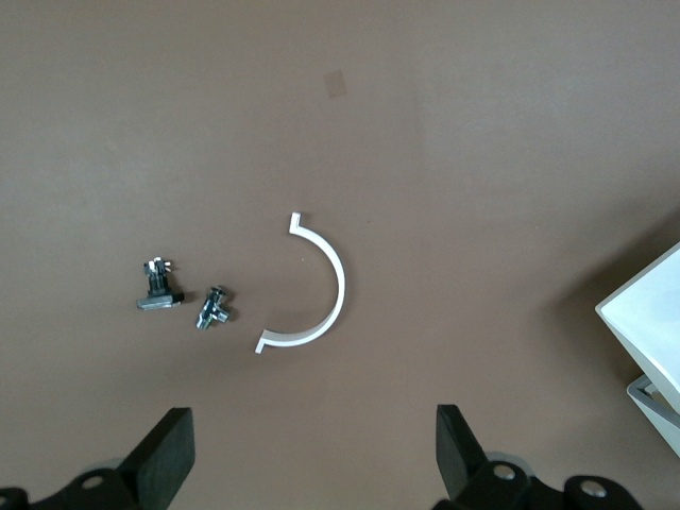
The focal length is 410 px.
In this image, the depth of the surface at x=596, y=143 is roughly 0.51 metres.
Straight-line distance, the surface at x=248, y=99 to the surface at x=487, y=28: 0.30 metres.
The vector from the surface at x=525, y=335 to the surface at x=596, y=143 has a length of 0.26 metres.
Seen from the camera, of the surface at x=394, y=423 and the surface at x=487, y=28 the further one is the surface at x=394, y=423.
